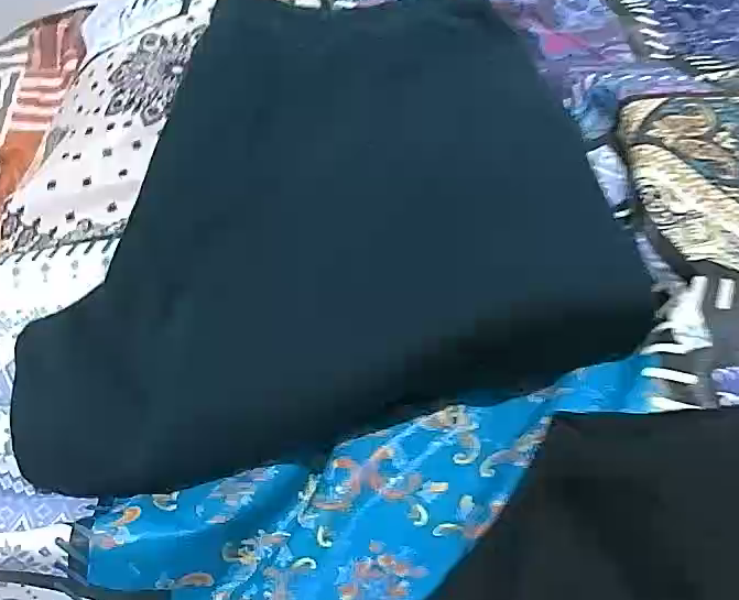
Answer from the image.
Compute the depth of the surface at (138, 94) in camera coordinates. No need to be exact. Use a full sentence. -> In this image, the depth of the surface at (138, 94) is roughly 410 mm.
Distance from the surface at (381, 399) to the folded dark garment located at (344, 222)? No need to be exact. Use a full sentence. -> The distance from the folded dark garment located at (344, 222) to the surface at (381, 399) is 81 mm.
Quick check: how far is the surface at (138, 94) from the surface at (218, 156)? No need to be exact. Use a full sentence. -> In the real scene, the surface at (138, 94) and the surface at (218, 156) are separated by 127 mm, point to point.
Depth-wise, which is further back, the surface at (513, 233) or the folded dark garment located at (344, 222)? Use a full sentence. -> Depth comparison of the surface at (513, 233) and the folded dark garment located at (344, 222): the farther is the folded dark garment located at (344, 222).
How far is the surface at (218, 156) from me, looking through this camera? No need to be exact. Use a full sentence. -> The estimated depth of the surface at (218, 156) from the camera is 331 mm.
